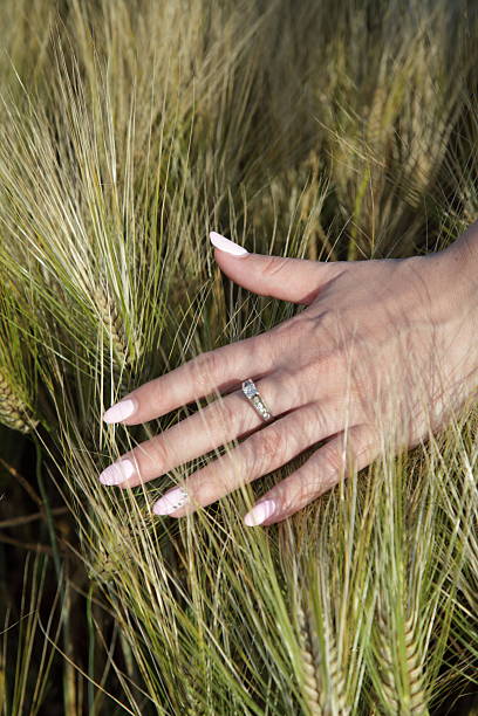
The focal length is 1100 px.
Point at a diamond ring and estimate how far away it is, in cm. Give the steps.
Location: (255, 399)
Edges: (244, 380), (268, 419)
Span in pixels = √((268 - 244)² + (419 - 380)²) = 46 px
Actual span ≈ 1.9 cm
Depth = focal length × actual span / span in pixels = 1100 × 1.9 / 46 = 45.4 cm
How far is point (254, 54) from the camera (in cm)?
59.9
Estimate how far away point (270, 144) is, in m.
0.567
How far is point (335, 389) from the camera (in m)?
0.455
